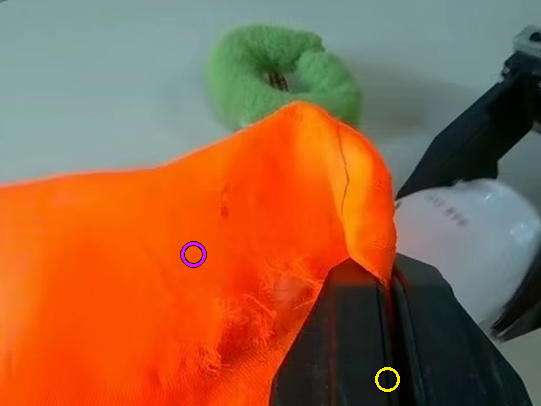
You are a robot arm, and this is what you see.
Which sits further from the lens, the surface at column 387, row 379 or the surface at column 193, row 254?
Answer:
surface at column 193, row 254
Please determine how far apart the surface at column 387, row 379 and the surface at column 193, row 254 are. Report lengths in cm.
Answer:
6.5
